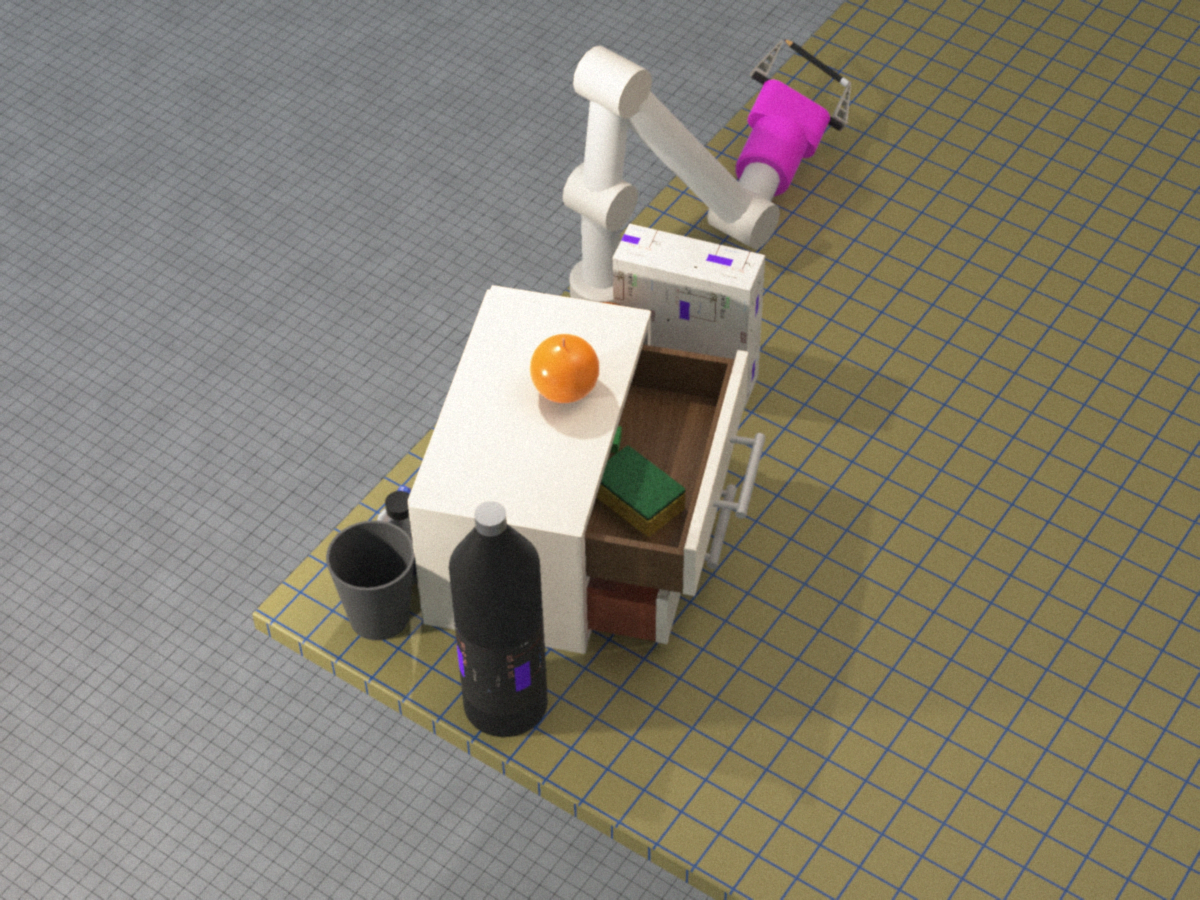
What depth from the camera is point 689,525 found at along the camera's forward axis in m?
2.239

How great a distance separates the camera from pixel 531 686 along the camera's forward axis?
2.229m

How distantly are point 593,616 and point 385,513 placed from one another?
0.246m

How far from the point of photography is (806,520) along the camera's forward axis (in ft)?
8.061

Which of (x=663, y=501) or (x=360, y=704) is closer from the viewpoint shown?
(x=663, y=501)

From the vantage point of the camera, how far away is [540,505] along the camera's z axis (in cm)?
222.0

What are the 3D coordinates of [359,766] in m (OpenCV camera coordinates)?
(-0.348, 0.458, 3.209)

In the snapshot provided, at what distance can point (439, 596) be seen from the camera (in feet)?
7.634

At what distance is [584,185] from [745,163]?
254 millimetres

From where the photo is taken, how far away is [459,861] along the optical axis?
3105 mm

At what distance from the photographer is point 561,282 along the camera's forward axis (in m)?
3.846

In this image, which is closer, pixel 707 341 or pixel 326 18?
pixel 707 341

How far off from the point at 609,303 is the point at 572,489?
33.3 cm

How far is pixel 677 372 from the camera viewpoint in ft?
7.914

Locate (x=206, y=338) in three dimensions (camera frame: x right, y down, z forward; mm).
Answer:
(-669, -190, 3771)

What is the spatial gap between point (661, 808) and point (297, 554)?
136.9 centimetres

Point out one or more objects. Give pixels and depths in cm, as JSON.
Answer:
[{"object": "sponge", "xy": [640, 491], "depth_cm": 230.2}, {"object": "box", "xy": [693, 293], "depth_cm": 244.8}]

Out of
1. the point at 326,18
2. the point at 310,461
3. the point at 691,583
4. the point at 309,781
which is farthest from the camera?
the point at 326,18
